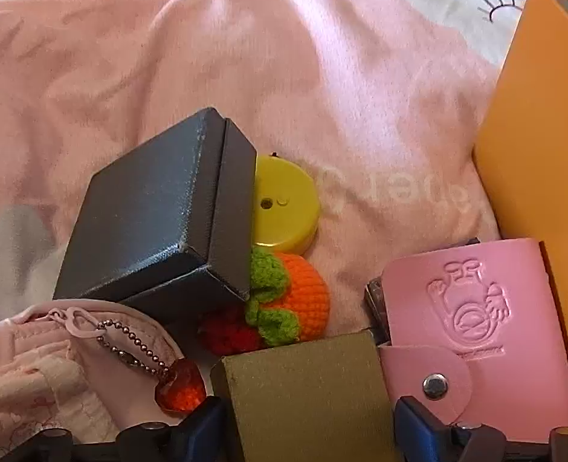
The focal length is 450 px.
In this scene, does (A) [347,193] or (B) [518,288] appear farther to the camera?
(A) [347,193]

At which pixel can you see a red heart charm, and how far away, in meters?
[180, 388], 0.133 meters

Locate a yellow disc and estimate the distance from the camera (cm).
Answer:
(283, 210), 18.8 cm

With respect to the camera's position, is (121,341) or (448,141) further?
(448,141)

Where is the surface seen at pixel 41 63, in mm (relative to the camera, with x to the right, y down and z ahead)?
(-129, -94, 205)

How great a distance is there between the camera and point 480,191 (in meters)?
0.217

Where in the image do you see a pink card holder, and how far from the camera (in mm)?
(477, 318), 154 mm

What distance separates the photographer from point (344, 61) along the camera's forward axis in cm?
23.3

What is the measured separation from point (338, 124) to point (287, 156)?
0.033 metres

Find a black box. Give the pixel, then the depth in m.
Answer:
[156,222], 0.140 m

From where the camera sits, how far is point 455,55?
0.783ft

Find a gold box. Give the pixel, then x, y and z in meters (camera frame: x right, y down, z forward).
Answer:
(307,379), at (0.007, 0.046, 0.136)

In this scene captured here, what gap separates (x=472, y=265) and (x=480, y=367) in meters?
0.040

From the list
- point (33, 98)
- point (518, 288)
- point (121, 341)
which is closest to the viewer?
point (121, 341)

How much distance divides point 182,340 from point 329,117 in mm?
132

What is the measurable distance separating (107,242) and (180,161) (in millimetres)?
38

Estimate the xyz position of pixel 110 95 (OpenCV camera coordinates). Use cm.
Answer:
(-8.6, -7.0, 20.7)

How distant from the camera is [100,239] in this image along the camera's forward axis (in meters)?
0.156

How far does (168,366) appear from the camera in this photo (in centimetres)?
13.3

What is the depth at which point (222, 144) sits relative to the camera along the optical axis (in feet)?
0.517

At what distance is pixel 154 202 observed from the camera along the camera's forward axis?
0.483 feet

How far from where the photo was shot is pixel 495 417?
0.140 meters
